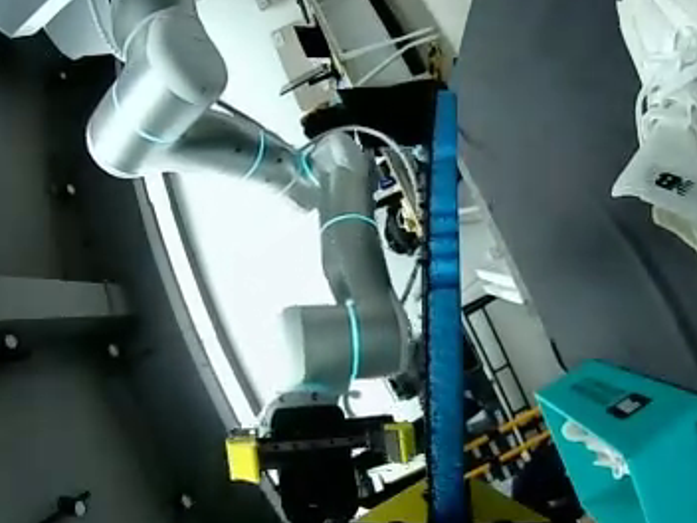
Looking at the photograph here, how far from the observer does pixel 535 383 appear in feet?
9.992

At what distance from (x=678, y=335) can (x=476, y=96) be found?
0.558 meters

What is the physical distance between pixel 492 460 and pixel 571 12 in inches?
112.54

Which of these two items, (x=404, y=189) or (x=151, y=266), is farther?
(x=151, y=266)

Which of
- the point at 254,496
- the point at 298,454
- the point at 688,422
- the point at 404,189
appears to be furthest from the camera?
the point at 254,496

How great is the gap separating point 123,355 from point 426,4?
360.2 cm

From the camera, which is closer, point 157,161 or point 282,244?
point 157,161

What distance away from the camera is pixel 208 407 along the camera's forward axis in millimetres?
3102

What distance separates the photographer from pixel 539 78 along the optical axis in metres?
0.486

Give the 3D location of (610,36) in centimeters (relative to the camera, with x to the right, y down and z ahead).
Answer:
(23.5, -23.6, 31.0)

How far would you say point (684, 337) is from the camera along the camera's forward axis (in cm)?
37.2

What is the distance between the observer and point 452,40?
2558 mm

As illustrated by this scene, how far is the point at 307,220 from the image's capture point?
3.416 meters

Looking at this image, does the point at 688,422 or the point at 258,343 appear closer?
the point at 688,422

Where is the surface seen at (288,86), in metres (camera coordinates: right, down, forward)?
(-0.569, -1.470, 3.306)

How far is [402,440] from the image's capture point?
263 mm

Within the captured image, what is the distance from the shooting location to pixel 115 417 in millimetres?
2708

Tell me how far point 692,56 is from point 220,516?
151.41 inches

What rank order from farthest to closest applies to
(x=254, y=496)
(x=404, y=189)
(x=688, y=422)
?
(x=254, y=496) > (x=404, y=189) > (x=688, y=422)

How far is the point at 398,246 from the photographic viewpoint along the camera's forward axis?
321.3 centimetres

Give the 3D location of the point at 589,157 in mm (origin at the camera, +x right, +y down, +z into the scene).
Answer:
(292, -142, 454)

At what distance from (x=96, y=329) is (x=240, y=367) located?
4.240 feet

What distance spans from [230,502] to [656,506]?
11.389ft
